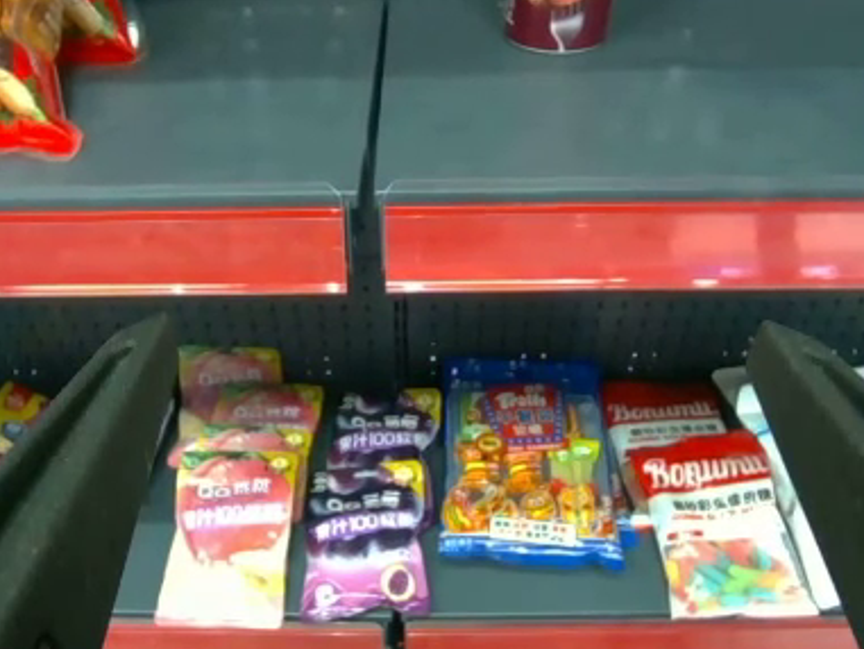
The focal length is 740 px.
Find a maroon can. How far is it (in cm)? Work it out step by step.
Location: (581, 1)
Edges: (506, 4), (611, 4)
Size in the image = 611 - 506 = 105 px
Physical size: about 6.4 cm
Distance = focal length * physical size / size in the image = 740 * 6.4 / 105 = 45.1 cm
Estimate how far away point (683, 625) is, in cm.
62.9
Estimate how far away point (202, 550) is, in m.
0.660
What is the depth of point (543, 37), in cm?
46.2
